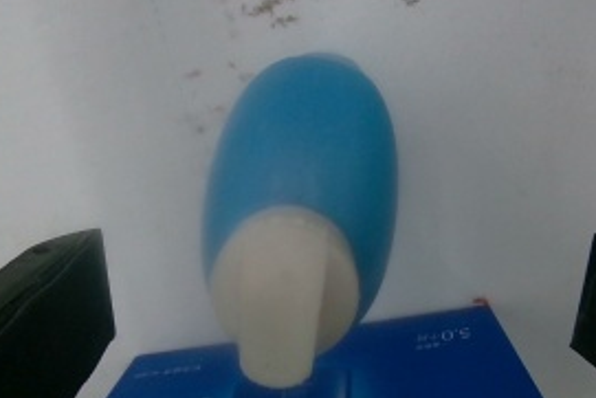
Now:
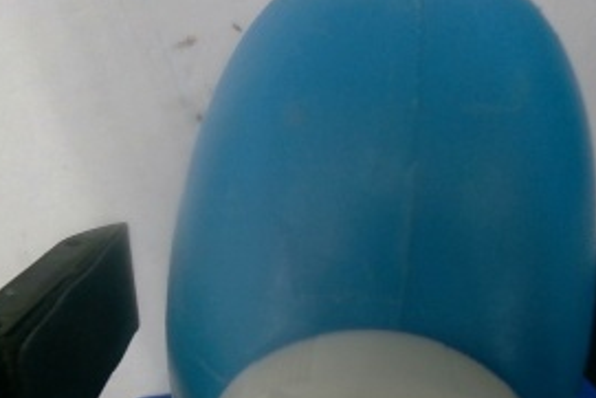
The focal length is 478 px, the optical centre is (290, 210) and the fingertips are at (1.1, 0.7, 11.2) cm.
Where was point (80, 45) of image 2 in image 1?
[112, 71]
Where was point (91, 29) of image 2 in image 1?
[121, 60]
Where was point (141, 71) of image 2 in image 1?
[158, 93]
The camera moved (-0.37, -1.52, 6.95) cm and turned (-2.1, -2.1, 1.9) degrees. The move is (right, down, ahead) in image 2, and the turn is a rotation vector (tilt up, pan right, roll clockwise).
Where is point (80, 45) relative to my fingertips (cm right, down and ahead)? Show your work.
In image 1: (112, 71)
Lens distortion: small
With the camera's turn undone = (112, 71) rotated by (2.1, 2.1, -1.9) degrees = (125, 59)
Parallax in x = 125 - 80 = 45 px
Pixels from centre = 125 - 290 = -165 px
Depth = (focal length * move right - pixels from centre * move ahead) / parallax = (478 * (-0.37) - (-165) * 6.95) / 45 = (-176.86 - (-1146.75)) / 45 = 969.89 / 45 = 21.6 cm
Right of the camera = (x - centre x) * depth / focal length = (80 - 290) * 21.6 / 478 = -9.5 cm
Down from the camera = (y - centre y) * depth / focal length = (45 - 210) * 21.6 / 478 = -7.5 cm
Offset = (right, down, depth) - fingertips = (-9.5, -7.5, 21.6) - (1.1, 0.7, 11.2) = (-10.6, -8.2, 10.4) cm
Would the fingertips close on that exact spot? no
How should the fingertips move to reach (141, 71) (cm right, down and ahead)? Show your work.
In image 1: (158, 93)
Lens distortion: small
With the camera's turn undone = (158, 93) rotated by (2.1, 2.1, -1.9) degrees = (171, 80)
Parallax in x = 171 - 141 = 30 px
Pixels from centre = 171 - 290 = -119 px
Depth = (focal length * move right - pixels from centre * move ahead) / parallax = (478 * (-0.37) - (-119) * 6.95) / 30 = (-176.86 - (-827.05)) / 30 = 650.19 / 30 = 21.7 cm
Right of the camera = (x - centre x) * depth / focal length = (141 - 290) * 21.7 / 478 = -6.8 cm
Down from the camera = (y - centre y) * depth / focal length = (71 - 210) * 21.7 / 478 = -6.3 cm
Offset = (right, down, depth) - fingertips = (-6.8, -6.3, 21.7) - (1.1, 0.7, 11.2) = (-7.9, -7.0, 10.5) cm
Would the fingertips close on that exact spot? no
